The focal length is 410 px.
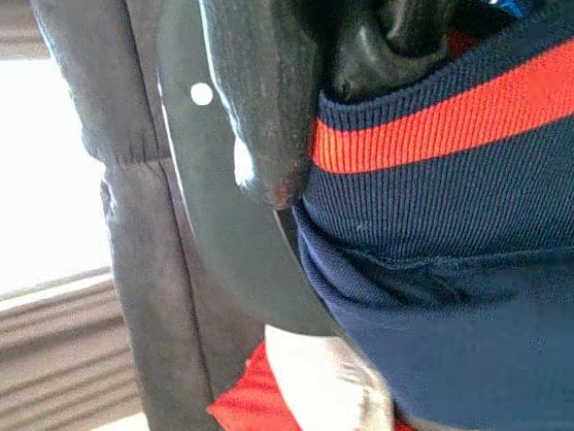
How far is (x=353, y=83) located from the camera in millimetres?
59

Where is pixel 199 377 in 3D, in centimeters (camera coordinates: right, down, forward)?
(-20.5, 37.8, 94.9)

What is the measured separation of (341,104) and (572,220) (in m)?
0.054

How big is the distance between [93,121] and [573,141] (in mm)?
986

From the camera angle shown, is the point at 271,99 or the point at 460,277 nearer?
the point at 271,99

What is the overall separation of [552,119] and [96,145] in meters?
0.983

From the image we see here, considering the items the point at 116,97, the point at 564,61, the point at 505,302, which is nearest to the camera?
the point at 564,61

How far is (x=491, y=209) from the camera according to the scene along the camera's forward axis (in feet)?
0.253

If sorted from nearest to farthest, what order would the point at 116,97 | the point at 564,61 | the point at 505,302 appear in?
the point at 564,61 → the point at 505,302 → the point at 116,97

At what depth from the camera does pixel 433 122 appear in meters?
0.064

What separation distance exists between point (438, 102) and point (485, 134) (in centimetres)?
1.0

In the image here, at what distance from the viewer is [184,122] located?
1.208ft

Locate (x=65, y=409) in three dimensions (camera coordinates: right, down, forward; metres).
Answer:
(-0.577, 0.506, 1.059)

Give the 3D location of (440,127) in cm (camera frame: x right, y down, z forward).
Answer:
(2.4, -1.4, 6.4)

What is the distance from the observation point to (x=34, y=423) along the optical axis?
1040 mm

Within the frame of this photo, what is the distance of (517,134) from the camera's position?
0.065 m

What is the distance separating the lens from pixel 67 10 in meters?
0.881

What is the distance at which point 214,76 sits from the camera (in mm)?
63

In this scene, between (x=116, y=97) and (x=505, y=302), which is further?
(x=116, y=97)

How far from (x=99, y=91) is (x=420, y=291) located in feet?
3.148

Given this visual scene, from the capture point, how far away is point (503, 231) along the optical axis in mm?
81

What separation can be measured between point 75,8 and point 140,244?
1.692ft
